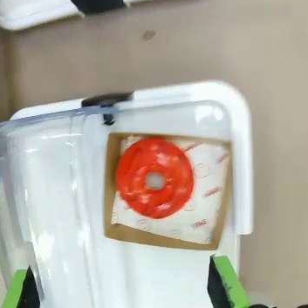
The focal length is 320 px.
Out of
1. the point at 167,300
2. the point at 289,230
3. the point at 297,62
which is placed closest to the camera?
the point at 297,62

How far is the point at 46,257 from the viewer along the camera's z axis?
1.380 feet

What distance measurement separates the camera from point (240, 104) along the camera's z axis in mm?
342

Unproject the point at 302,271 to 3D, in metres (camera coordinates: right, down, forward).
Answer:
(0.213, 0.159, 0.388)

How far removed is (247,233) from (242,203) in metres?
0.038

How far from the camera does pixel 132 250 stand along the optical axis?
0.404 m

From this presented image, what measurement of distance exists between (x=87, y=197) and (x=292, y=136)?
0.886ft

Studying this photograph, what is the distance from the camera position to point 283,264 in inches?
15.33

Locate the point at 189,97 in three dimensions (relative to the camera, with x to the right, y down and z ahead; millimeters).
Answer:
(40, -63, 348)

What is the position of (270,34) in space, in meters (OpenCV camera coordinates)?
(0.144, -0.144, 0.348)

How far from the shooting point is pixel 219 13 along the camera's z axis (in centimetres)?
35.1

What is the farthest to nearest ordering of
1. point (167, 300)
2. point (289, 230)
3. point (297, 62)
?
point (167, 300), point (289, 230), point (297, 62)

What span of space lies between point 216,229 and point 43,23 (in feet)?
1.138

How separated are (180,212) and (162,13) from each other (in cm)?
24.5

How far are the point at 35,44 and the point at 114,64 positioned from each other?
0.377 ft

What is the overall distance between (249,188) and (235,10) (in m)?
0.212

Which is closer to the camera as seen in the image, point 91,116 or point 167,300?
point 91,116

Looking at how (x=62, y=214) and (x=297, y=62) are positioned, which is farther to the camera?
(x=62, y=214)

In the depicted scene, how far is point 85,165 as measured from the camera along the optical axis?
1.284 ft

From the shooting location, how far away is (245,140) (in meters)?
0.346

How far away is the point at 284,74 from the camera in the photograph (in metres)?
0.354

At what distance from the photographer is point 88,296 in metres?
0.423
